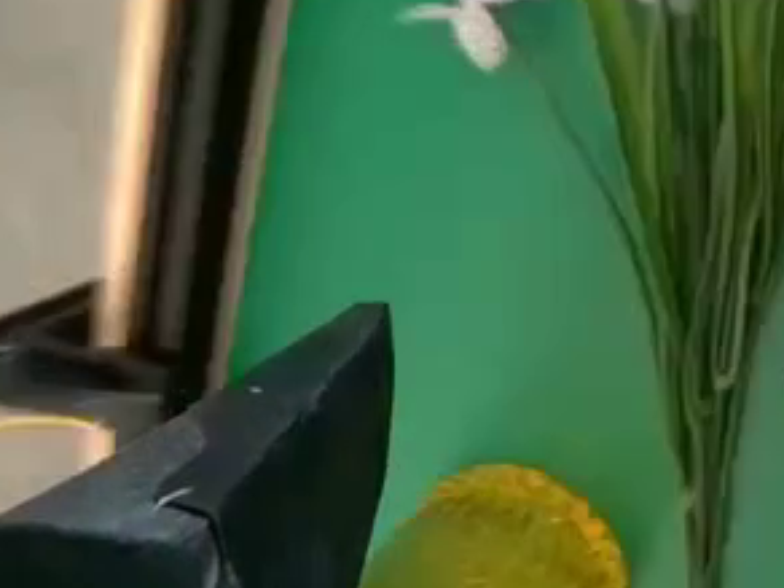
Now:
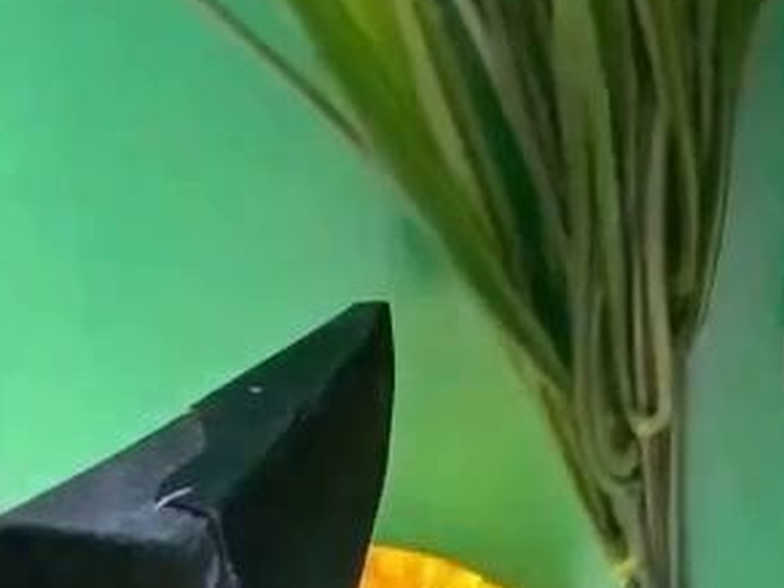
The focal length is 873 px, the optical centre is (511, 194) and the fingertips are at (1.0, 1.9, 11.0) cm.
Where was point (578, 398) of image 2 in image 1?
[686, 360]
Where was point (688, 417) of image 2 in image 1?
[748, 381]
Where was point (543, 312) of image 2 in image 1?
[680, 310]
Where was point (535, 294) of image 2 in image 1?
[677, 299]
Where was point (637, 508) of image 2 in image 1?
[705, 447]
